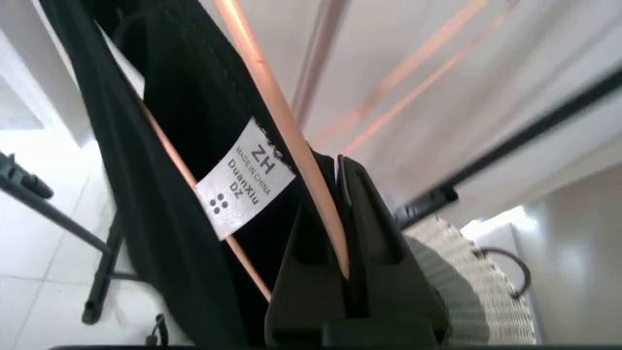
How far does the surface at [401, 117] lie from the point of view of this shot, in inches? Depth: 31.9 in.
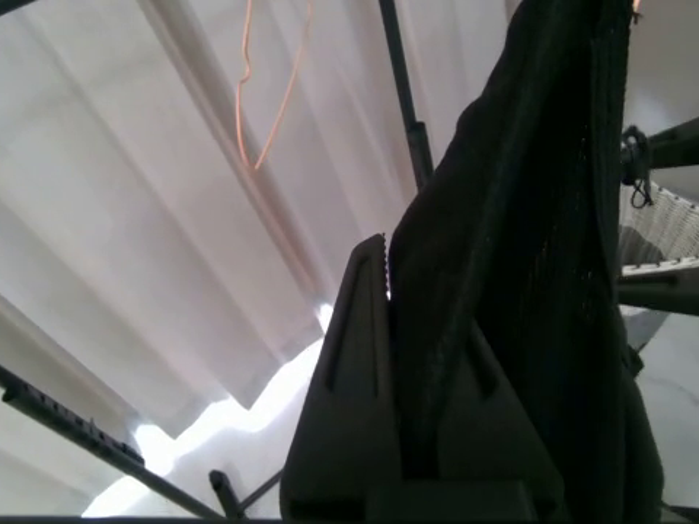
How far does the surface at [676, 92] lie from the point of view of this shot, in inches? Depth: 54.4 in.
